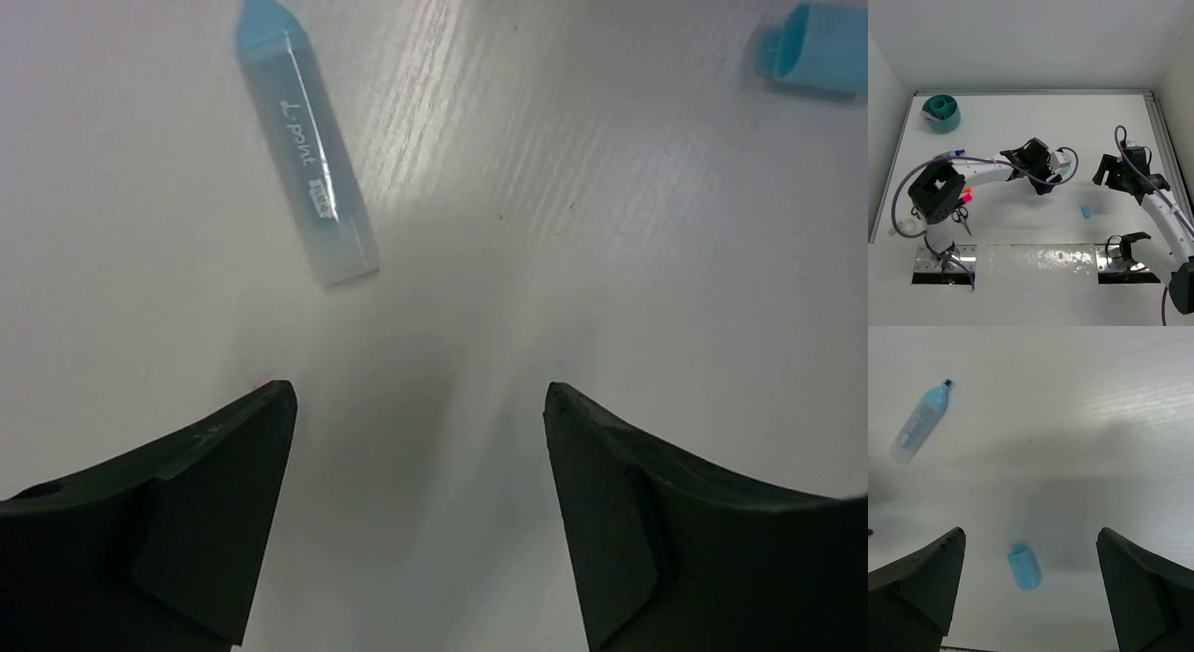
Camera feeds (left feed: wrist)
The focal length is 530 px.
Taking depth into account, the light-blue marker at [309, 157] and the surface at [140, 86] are 2.3 in apart.
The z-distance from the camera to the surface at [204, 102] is 6.9 in.
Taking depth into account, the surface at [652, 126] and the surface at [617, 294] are 2.3 in apart.
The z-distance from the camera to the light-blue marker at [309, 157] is 7.1 in.
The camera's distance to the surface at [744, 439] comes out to 8.3 in.
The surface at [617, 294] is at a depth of 7.7 in.
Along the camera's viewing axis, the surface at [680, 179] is 7.4 in out.
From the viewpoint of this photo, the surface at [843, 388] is 8.2 in away.
